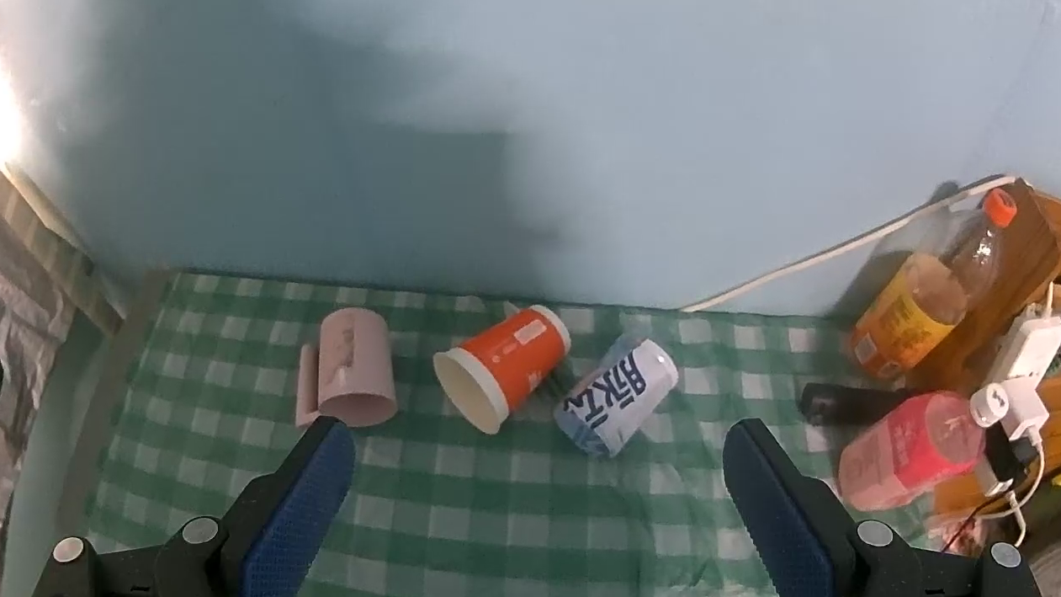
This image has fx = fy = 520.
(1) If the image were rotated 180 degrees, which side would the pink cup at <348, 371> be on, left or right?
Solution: Right
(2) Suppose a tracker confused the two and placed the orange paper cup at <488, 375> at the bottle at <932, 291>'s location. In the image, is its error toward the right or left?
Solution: Right
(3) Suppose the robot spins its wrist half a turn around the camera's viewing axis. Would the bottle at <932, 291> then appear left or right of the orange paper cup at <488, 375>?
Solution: Left
